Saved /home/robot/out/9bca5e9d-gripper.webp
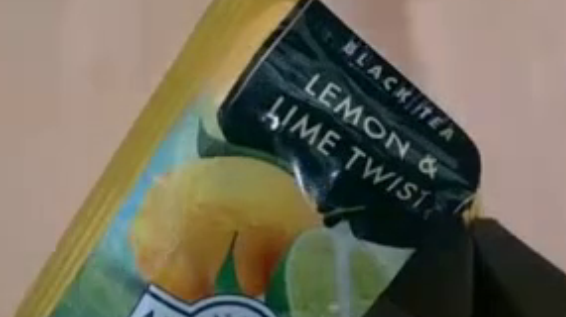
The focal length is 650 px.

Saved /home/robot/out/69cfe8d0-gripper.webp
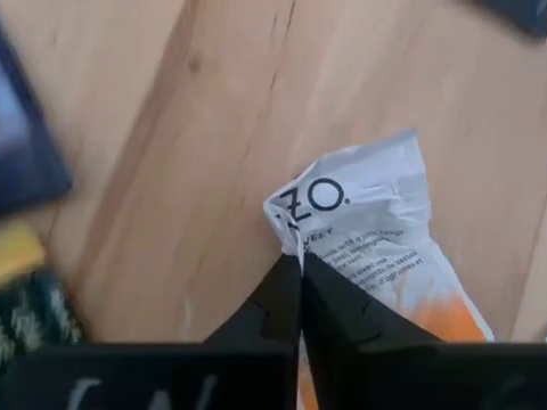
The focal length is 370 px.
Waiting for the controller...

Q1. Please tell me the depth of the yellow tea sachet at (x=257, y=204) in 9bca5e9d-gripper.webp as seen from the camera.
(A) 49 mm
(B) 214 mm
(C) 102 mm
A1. C

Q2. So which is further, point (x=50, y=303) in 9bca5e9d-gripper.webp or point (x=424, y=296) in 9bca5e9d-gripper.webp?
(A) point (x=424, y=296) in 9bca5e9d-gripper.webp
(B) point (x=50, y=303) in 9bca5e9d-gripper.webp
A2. B

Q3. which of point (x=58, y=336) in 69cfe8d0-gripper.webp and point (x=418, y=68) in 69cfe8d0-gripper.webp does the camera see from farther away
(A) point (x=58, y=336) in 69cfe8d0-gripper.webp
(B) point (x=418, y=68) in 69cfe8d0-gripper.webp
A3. B

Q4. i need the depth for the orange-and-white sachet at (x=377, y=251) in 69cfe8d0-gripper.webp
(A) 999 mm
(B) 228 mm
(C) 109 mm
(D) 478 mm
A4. C

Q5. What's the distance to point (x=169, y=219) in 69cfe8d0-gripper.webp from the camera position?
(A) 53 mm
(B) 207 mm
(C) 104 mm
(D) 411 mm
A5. C

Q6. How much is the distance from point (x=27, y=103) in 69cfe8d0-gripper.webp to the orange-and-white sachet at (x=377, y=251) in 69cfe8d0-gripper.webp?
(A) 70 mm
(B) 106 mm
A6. B

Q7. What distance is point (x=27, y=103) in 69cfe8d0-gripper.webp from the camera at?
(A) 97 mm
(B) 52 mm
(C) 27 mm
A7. A

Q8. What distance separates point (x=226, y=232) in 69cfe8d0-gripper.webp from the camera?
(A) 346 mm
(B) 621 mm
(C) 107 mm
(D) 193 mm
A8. C

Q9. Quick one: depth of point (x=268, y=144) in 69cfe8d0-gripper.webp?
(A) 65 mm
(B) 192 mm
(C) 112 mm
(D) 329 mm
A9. C

